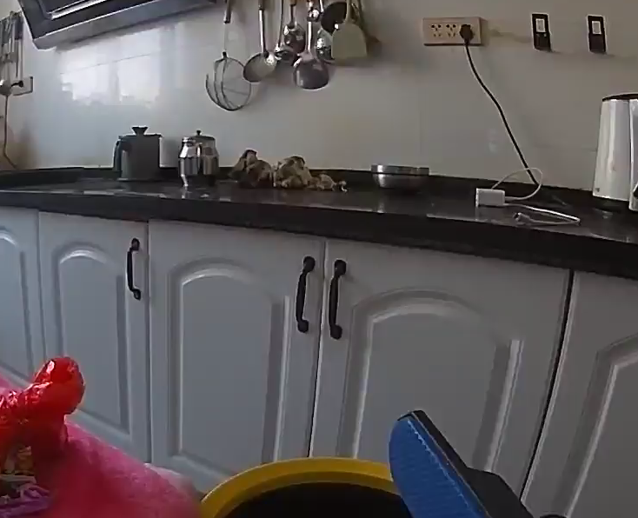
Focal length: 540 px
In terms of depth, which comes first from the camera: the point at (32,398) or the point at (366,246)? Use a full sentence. In this photo, of the point at (32,398) and the point at (366,246), the one closer to the camera is the point at (32,398).
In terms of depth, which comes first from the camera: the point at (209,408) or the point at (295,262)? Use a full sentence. In this photo, of the point at (209,408) and the point at (295,262), the one closer to the camera is the point at (295,262).
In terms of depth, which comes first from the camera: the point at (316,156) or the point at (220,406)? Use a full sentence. In this photo, of the point at (316,156) and the point at (220,406), the one closer to the camera is the point at (220,406).
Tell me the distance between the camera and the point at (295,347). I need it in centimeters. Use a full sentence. Looking through the camera, the point at (295,347) is about 91.3 centimetres away.
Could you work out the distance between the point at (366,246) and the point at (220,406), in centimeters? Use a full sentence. The distance from the point at (366,246) to the point at (220,406) is 44.4 centimetres.
